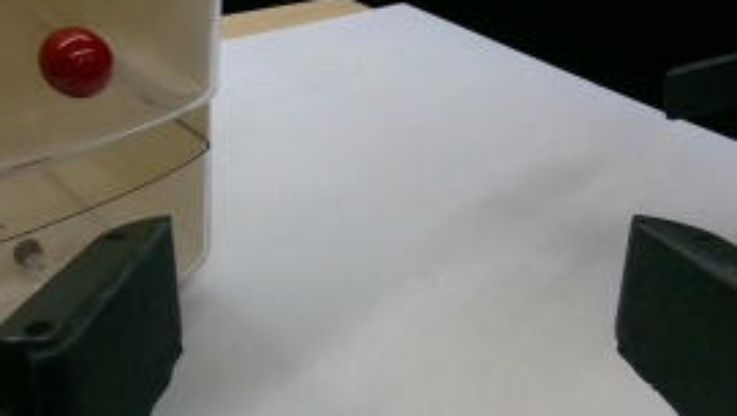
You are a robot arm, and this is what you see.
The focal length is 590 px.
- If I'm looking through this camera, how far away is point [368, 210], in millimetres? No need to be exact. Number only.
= 354
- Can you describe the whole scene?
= A pale, flat surface fills most of the view, with a dark background behind it. On the left is a cream-coloured, drawer-like object with a shiny red ball-shaped knob. Dark gripper parts reach in from the left and right edges.
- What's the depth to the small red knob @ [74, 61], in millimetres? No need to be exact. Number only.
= 139
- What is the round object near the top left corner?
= A shiny red ball-shaped knob
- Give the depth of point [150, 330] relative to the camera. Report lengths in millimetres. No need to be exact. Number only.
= 82
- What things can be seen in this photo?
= Cream drawer-like unit, red knob, white surface, dark gripper fingers
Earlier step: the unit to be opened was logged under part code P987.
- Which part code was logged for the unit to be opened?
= The unit was logged under part code P987.
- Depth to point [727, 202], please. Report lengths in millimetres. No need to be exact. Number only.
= 438
